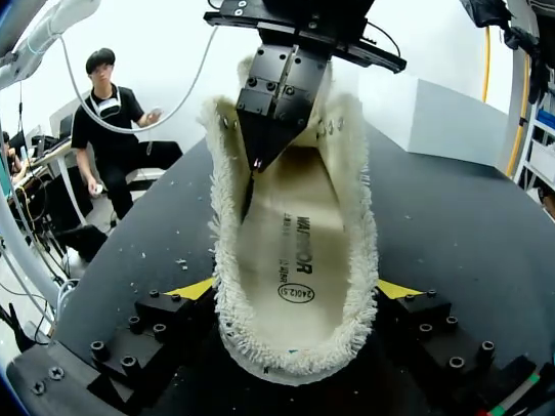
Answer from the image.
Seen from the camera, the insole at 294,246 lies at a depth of 126 mm.
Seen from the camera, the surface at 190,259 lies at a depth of 146 mm.
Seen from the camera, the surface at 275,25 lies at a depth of 92 mm.
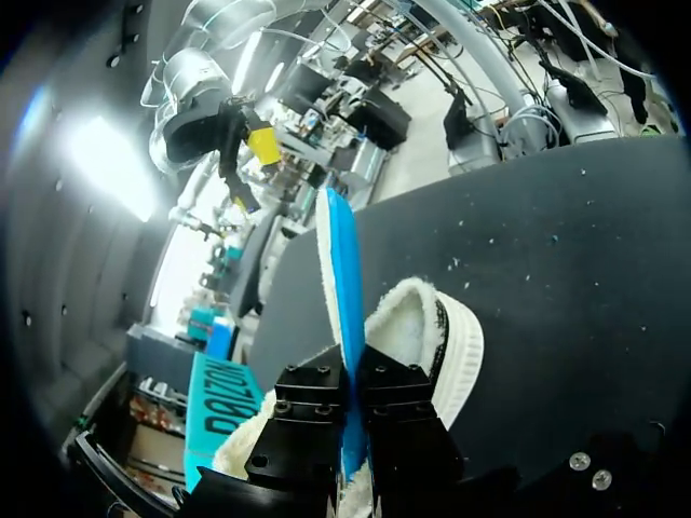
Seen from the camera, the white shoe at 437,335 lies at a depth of 119 mm.
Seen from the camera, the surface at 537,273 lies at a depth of 116 mm.
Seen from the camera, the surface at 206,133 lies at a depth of 199 mm.
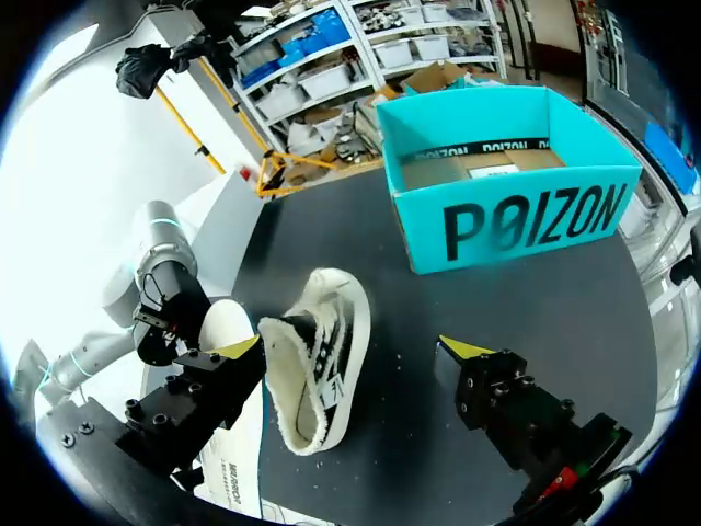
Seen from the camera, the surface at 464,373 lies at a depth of 73 mm.
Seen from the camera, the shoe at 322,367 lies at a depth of 223 mm.
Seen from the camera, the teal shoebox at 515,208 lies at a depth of 202 mm.
